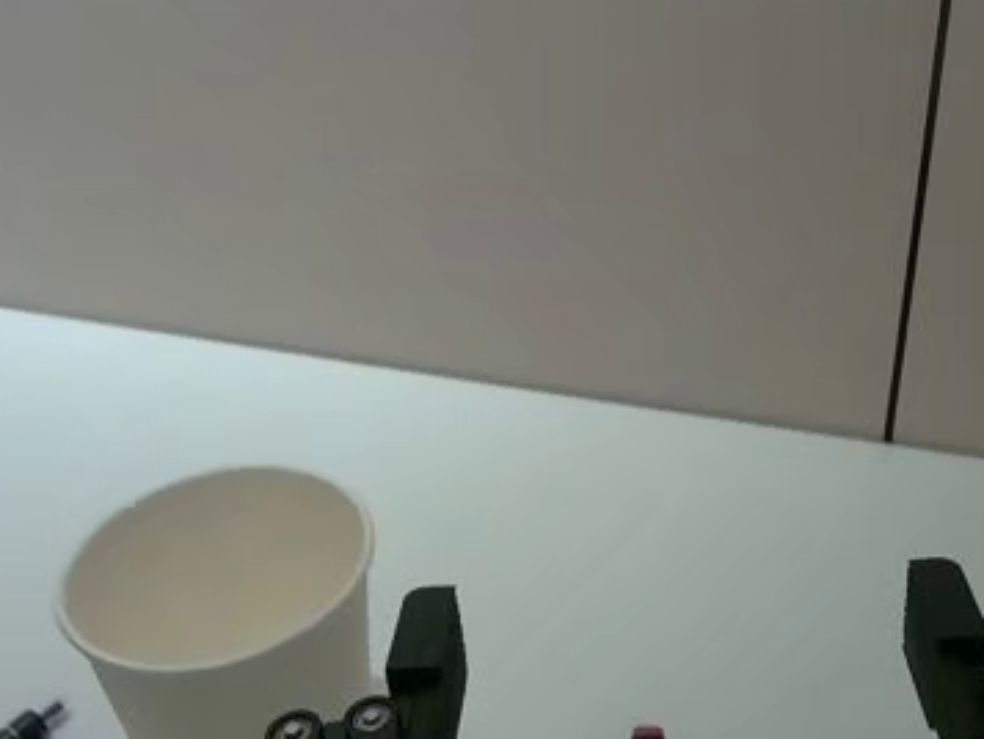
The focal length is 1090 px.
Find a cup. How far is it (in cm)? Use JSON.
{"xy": [213, 610], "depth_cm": 36.0}
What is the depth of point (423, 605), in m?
0.160
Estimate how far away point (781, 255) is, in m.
0.543
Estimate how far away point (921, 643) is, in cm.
16.0
